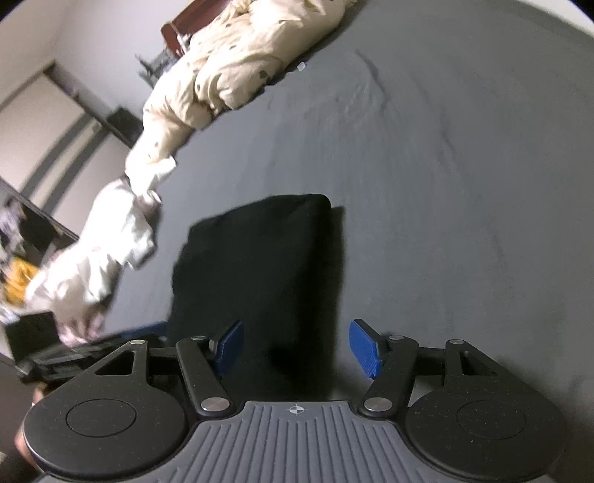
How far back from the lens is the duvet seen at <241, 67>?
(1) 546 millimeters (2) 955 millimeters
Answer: (1) 546 millimeters
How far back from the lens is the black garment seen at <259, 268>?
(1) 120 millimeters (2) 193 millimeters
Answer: (2) 193 millimeters
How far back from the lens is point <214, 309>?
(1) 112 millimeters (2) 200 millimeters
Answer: (2) 200 millimeters
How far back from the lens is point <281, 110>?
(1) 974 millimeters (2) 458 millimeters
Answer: (2) 458 millimeters
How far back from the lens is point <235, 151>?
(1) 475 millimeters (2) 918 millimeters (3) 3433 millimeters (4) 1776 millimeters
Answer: (1) 475 millimeters
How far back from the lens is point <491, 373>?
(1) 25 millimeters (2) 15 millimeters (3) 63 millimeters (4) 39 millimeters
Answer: (3) 63 millimeters
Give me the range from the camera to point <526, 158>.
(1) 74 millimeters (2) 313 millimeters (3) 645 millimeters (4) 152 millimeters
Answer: (4) 152 millimeters
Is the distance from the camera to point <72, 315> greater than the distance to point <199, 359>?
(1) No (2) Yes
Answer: (2) Yes
